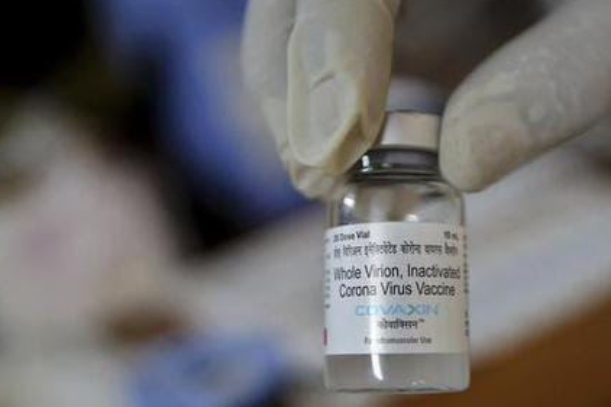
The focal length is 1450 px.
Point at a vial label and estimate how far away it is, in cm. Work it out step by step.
Pixel: (395, 288)
Opposite edges: (326, 291), (466, 287)
Span in the image = sqrt((466 - 326)**2 + (291 - 287)**2) = 140 px
Actual span ~ 2.3 cm
Depth = focal length * actual span / span in the image = 1450 * 2.3 / 140 = 23.8 cm
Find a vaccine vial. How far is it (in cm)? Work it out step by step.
Pixel: (395, 268)
Opposite edges: (393, 390), (401, 112)
Span in the image = sqrt((401 - 393)**2 + (390 - 112)**2) = 278 px
Actual span ~ 4.7 cm
Depth = focal length * actual span / span in the image = 1450 * 4.7 / 278 = 24.5 cm
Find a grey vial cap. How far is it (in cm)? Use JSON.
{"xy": [410, 131], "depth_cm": 24.8}
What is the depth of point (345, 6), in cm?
24.9
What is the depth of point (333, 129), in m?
0.239
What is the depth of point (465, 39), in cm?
31.9
